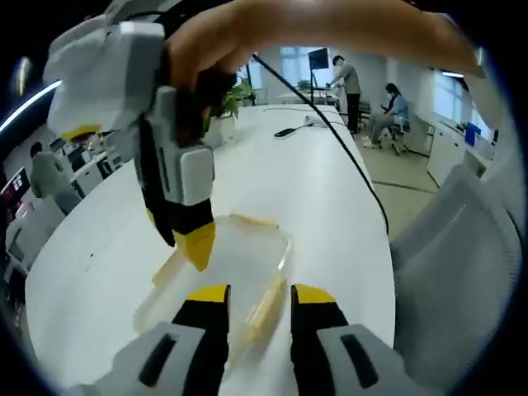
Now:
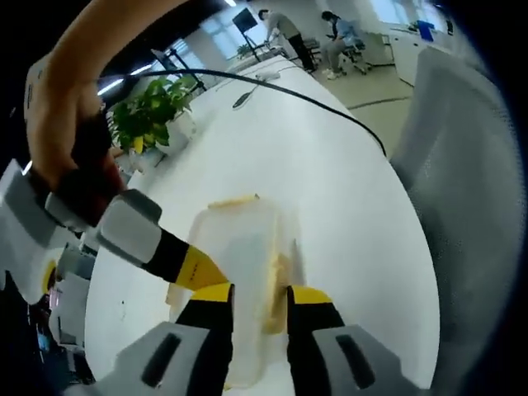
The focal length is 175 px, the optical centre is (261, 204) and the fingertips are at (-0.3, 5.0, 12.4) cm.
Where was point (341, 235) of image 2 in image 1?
[328, 285]
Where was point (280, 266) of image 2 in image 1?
[279, 292]
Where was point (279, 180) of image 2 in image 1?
[293, 219]
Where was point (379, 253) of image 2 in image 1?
[353, 311]
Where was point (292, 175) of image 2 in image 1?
[305, 220]
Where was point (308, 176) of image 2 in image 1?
[319, 227]
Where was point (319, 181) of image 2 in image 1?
[327, 235]
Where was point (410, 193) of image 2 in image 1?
[396, 274]
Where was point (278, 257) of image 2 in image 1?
[280, 283]
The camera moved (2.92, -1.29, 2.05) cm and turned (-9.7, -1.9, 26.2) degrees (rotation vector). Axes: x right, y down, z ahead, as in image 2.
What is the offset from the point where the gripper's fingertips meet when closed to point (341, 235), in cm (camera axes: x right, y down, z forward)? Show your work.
In image 1: (328, 285)
Lens distortion: too large to triangulate
Depth by eye ≈ 17.9 cm
Right of the camera ≈ 8.9 cm
Down from the camera ≈ 3.5 cm
From the fingertips = (right, down, depth) - fingertips = (8.9, 3.5, 17.9) - (-0.3, 5.0, 12.4) = (9.2, -1.5, 5.5) cm
Would the fingertips close on that exact spot? no
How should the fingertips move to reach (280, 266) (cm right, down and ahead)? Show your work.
In image 1: (279, 292)
Lens distortion: too large to triangulate
Depth by eye ≈ 13.0 cm
Right of the camera ≈ 1.4 cm
Down from the camera ≈ 4.9 cm
From the fingertips = (right, down, depth) - fingertips = (1.4, 4.9, 13.0) - (-0.3, 5.0, 12.4) = (1.7, -0.1, 0.6) cm
Would the fingertips close on that exact spot? maybe
